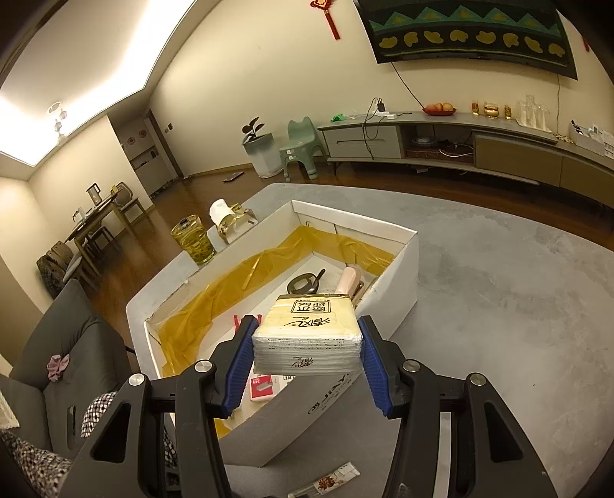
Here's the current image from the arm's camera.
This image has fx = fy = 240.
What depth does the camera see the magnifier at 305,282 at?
It's 388 mm away.

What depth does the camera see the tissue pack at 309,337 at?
It's 98 mm away.

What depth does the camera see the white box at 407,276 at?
It's 238 mm away.

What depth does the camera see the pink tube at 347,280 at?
It's 318 mm away.

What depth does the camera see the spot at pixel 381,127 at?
It's 1272 mm away.

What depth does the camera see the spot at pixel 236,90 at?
It's 2109 mm away.

